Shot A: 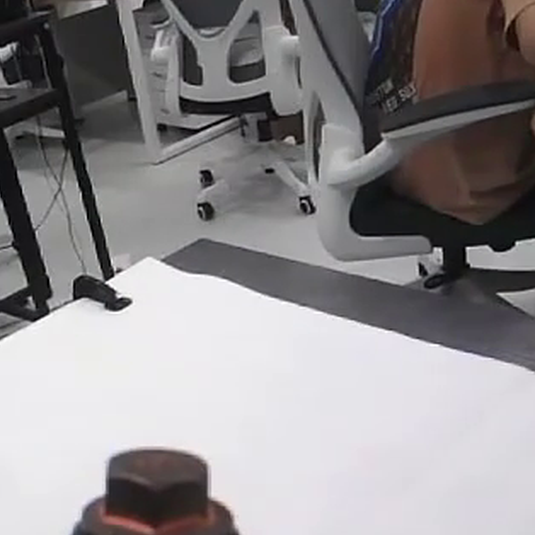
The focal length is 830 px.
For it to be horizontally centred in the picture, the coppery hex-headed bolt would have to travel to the right.
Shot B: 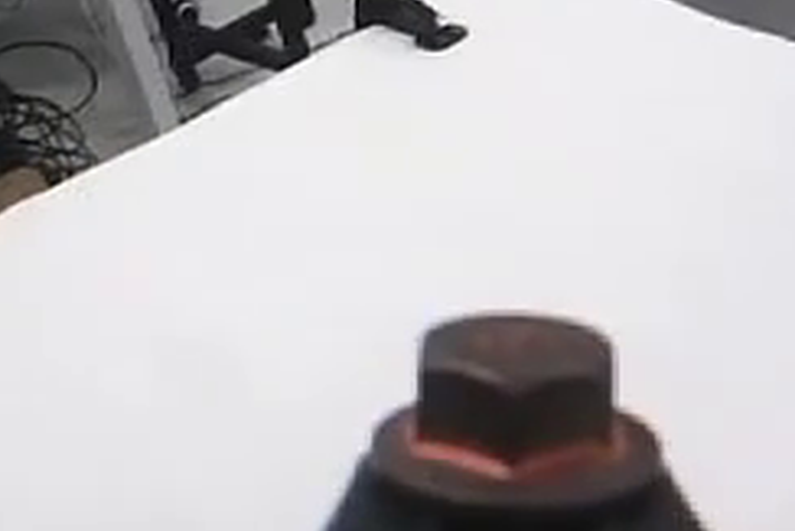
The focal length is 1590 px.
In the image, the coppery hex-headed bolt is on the right.
